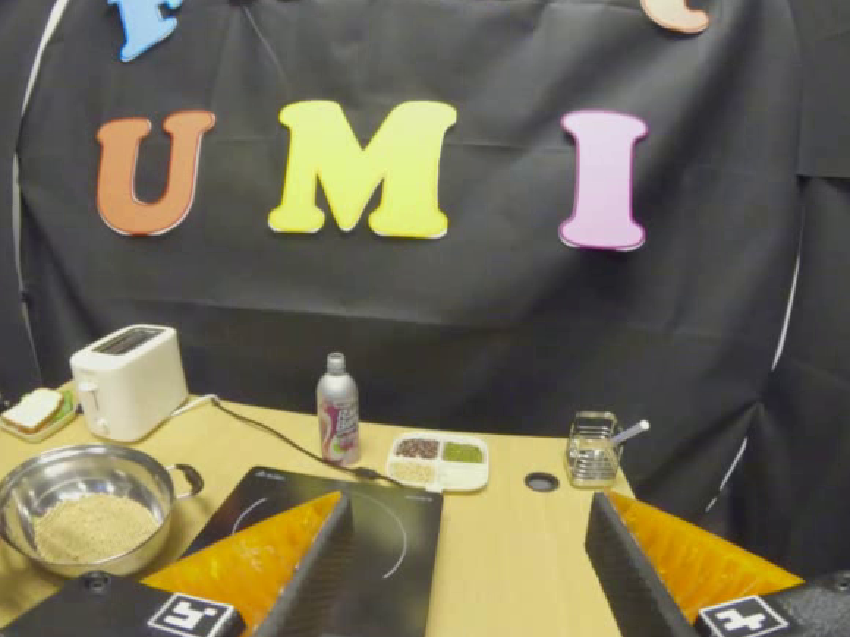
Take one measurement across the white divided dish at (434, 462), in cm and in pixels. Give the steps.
Real size ≈ 16.1 cm
Edge pixels: (386, 462), (487, 462)
Apparent size = 487 − 386 = 101 px
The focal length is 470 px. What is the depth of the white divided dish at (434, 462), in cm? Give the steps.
Distance from the camera = focal length × real size ÷ apparent size = 470 × 16.1 ÷ 101 = 74.9 cm
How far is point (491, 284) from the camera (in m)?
0.89
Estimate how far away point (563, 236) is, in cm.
86.1
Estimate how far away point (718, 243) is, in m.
0.85
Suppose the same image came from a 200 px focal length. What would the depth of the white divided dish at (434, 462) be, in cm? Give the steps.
Distance from the camera = focal length × real size ÷ apparent size = 200 × 16.1 ÷ 101 = 31.9 cm
